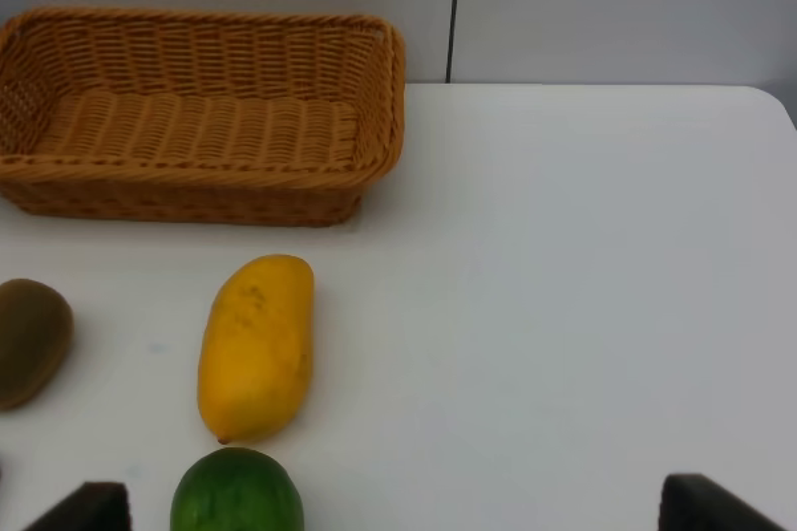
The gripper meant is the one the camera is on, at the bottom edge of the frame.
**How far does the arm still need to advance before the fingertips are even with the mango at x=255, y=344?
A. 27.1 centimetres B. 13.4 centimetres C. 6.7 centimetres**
A.

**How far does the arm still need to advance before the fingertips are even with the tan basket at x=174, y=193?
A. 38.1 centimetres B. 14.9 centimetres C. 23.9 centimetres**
A.

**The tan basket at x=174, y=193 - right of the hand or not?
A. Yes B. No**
B.

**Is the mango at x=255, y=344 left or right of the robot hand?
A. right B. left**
B.

